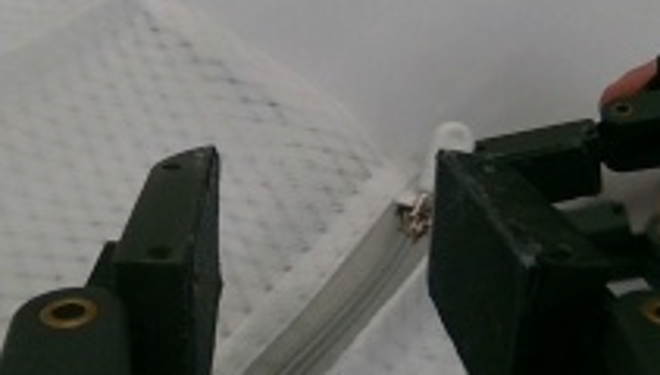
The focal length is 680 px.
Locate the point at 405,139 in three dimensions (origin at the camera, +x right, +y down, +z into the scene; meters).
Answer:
(0.023, -0.015, 0.218)

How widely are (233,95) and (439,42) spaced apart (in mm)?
89

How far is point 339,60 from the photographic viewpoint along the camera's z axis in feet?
0.760

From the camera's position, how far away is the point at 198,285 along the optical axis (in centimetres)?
8.4

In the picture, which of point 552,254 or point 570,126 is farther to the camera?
point 570,126

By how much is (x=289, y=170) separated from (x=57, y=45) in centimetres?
7.8

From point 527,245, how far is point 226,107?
0.448 ft

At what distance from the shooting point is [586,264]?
7.7cm

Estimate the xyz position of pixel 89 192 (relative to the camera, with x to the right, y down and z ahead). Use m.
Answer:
(-0.061, 0.001, 0.168)

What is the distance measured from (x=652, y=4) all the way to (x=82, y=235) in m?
0.275

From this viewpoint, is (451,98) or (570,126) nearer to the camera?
(570,126)

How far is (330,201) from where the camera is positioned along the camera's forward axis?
0.193 meters

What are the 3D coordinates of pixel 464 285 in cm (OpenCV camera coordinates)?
(1.8, 1.4, 9.5)

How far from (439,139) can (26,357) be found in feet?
0.567

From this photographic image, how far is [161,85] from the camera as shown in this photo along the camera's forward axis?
19.8cm

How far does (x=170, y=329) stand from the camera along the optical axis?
7.7cm

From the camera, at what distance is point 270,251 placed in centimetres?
17.5

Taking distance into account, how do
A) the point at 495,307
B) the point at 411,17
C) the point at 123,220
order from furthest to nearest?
the point at 411,17 → the point at 123,220 → the point at 495,307

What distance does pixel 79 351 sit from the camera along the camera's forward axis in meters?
0.064

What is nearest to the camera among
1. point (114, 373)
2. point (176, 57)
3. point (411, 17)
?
point (114, 373)

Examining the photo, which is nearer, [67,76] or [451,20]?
[67,76]

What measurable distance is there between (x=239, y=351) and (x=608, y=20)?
0.228 meters

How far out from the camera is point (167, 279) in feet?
0.249
